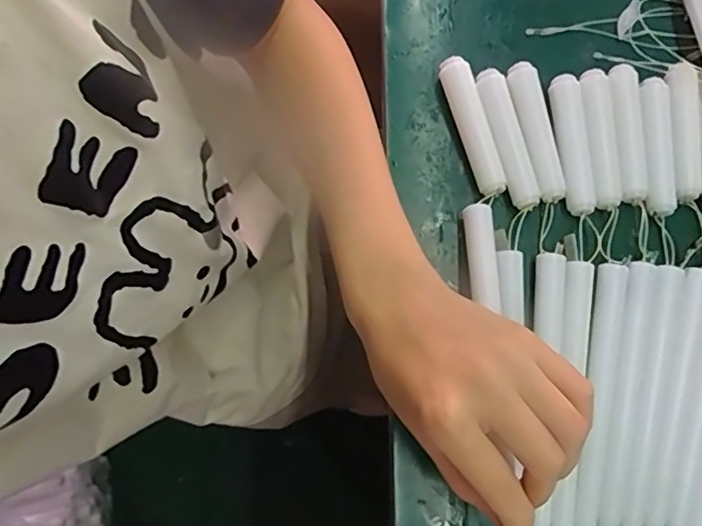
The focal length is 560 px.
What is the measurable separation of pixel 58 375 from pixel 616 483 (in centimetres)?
28.9

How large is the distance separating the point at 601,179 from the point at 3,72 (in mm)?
306

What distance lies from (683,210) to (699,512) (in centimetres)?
17.9

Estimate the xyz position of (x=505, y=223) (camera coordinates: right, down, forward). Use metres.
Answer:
(0.096, -0.025, 0.342)

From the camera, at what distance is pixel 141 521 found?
1015 mm

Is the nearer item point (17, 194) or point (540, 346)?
point (17, 194)

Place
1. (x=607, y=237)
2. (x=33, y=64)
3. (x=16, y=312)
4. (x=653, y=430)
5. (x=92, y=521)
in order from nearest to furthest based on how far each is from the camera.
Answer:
(x=33, y=64) → (x=16, y=312) → (x=653, y=430) → (x=607, y=237) → (x=92, y=521)

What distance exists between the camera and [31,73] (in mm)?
209

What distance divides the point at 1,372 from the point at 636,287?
0.323 meters

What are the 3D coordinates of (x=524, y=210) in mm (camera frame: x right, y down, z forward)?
(106, -32, 339)

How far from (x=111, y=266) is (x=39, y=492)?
85.8cm

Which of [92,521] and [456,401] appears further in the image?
[92,521]

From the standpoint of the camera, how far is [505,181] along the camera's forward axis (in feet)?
1.101

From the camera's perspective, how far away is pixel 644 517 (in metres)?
0.293

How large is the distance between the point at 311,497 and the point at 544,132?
2.890ft

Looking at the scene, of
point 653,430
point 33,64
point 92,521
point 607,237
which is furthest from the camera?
point 92,521

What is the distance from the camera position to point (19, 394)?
0.253 metres

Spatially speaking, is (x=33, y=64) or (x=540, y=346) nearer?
(x=33, y=64)

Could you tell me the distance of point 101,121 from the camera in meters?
0.247

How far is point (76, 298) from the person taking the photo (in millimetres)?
261

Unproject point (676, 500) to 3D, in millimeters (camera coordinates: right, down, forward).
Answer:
(177, 129, 295)

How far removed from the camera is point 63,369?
0.273m

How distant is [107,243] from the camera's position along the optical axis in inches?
10.81
